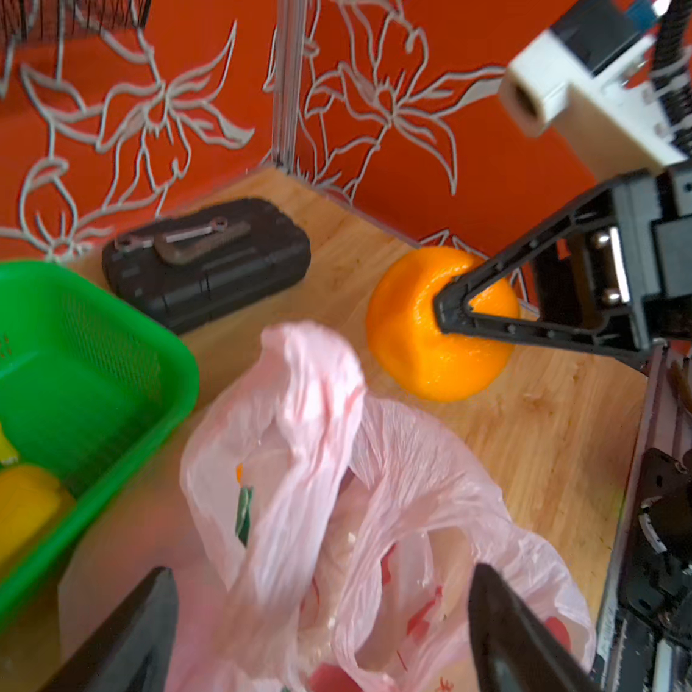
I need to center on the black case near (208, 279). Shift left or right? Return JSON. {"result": "left"}
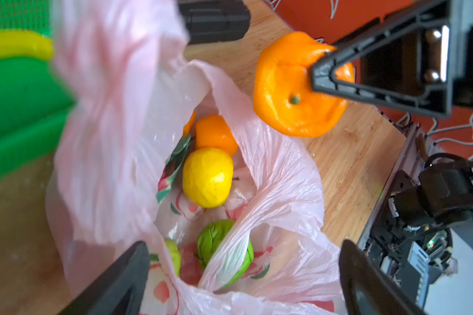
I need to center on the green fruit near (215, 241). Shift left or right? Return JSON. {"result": "left"}
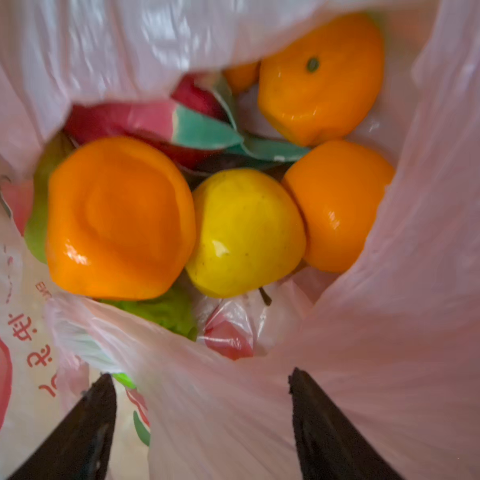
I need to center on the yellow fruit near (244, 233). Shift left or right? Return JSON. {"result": "right"}
